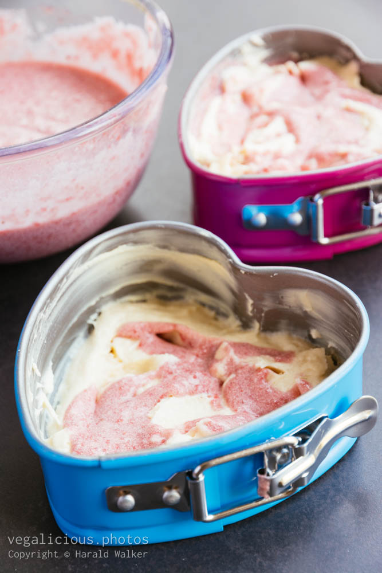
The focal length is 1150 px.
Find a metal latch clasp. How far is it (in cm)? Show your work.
Position in the image: (270, 478)
Edges: (112, 510), (375, 419)
Apparent size = √((375 - 112)² + (510 - 419)²) = 278 px
True size ≈ 7.5 cm
Distance = focal length × true size / apparent size = 1150 × 7.5 / 278 = 31.0 cm
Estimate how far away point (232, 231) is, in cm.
39.7
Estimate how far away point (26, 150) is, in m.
0.35
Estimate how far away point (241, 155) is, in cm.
40.6
